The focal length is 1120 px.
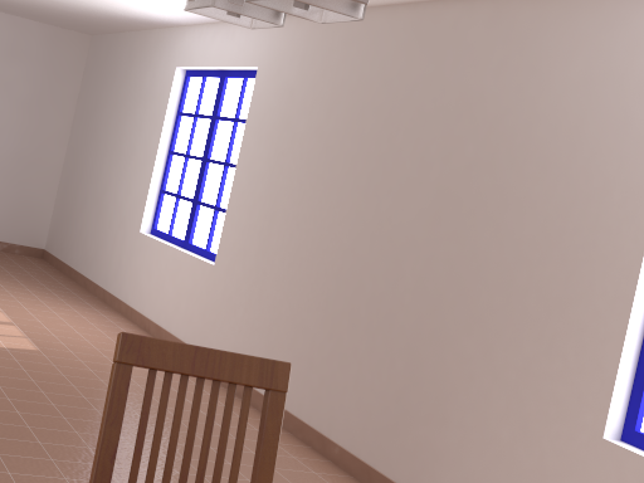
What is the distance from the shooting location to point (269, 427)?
2099 millimetres

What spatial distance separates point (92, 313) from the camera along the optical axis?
9.02 meters

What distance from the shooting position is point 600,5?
15.6 ft

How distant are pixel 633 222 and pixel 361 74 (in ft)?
8.02

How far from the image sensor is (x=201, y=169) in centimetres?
864

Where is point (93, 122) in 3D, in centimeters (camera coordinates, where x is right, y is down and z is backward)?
(-233, -121, -1123)

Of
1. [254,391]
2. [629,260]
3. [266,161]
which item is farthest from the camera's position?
[266,161]

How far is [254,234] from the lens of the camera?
7361 millimetres

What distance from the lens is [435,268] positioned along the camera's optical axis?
5491 mm

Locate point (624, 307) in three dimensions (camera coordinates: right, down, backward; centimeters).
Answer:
(114, 25, -437)

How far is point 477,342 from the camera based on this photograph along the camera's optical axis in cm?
511

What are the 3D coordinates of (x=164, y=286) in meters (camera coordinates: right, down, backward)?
(-1.23, 0.35, -8.65)

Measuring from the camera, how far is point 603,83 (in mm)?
4676

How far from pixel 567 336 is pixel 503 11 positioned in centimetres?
165

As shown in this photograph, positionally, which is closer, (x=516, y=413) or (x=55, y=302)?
(x=516, y=413)

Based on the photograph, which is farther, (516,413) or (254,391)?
(254,391)

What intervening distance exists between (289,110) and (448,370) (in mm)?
2556

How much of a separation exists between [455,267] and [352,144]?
1.34m

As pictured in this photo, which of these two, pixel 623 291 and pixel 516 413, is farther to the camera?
pixel 516 413

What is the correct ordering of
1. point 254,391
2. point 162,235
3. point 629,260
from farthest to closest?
point 162,235
point 254,391
point 629,260

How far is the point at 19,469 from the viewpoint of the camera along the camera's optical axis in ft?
14.9

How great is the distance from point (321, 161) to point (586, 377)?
2655 millimetres

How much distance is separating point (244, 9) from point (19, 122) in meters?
10.9
